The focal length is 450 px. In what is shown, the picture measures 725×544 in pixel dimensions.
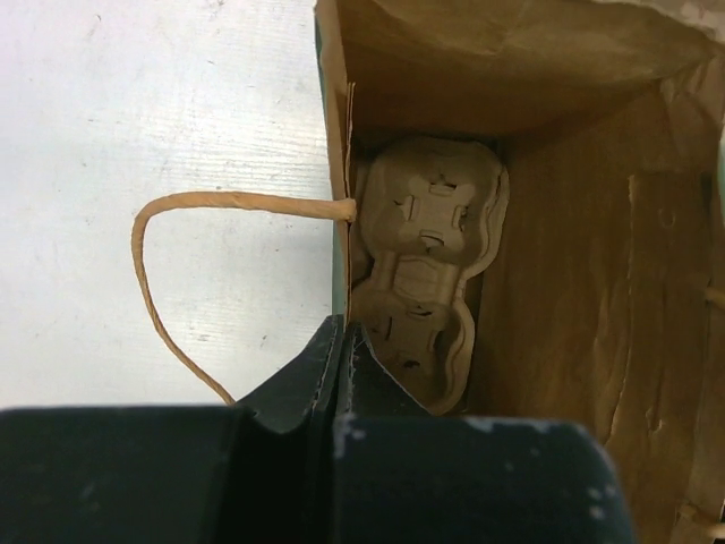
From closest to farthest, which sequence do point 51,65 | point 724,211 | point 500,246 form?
point 724,211, point 500,246, point 51,65

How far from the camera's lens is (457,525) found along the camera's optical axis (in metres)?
0.029

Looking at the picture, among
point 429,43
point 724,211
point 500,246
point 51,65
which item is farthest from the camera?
point 51,65

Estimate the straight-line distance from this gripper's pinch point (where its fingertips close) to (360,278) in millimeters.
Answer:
213

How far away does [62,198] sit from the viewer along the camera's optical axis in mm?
367

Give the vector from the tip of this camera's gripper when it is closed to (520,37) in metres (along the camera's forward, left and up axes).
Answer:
(0.033, -0.071, 0.116)

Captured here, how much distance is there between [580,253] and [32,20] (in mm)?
433

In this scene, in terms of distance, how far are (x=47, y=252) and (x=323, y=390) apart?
1.272ft

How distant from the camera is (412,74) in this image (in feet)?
0.754

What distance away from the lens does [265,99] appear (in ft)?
1.197

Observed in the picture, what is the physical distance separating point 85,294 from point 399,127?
11.72 inches

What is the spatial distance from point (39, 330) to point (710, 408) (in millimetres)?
463

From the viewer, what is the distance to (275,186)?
0.376 m

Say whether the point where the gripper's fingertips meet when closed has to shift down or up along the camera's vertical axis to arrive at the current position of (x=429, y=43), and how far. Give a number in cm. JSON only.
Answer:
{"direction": "up", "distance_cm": 11.9}

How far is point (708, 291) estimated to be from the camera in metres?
0.161

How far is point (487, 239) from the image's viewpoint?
1.086 ft

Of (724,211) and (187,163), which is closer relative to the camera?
(724,211)

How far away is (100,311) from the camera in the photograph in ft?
1.256

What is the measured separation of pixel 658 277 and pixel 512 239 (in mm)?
128

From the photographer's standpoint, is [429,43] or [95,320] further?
[95,320]

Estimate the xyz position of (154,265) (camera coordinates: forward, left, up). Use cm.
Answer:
(38.0, 17.6, 1.0)

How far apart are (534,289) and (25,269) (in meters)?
0.404

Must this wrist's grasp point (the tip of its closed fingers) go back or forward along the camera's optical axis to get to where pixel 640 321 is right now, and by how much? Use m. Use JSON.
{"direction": "forward", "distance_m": 0.043}

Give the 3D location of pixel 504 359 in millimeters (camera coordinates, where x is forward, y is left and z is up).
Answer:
(301, -98, -56)

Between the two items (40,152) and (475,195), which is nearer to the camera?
(475,195)

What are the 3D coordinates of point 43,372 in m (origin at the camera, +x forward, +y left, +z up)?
(0.388, 0.279, -0.084)

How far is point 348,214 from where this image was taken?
0.140 m
